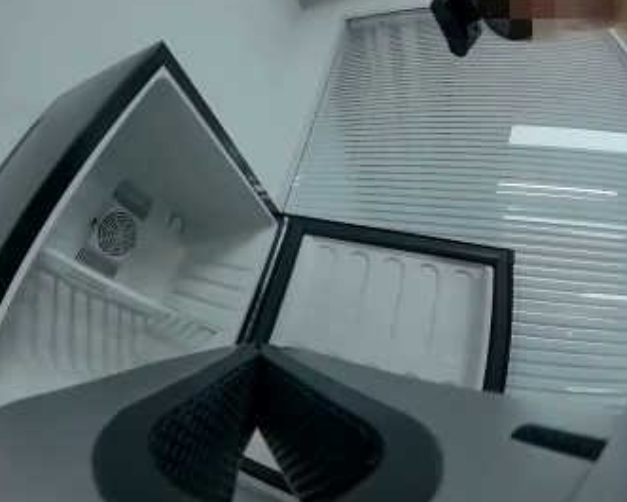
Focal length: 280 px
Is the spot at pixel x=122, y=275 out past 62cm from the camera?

nope

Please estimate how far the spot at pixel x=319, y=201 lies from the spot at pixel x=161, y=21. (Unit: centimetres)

around 65.1cm

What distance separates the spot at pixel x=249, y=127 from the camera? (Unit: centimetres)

around 92.6cm

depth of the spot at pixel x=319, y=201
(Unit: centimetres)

around 72.6cm

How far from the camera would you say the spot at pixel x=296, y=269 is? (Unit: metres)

around 0.527m

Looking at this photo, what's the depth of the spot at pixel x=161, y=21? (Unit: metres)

around 0.535m

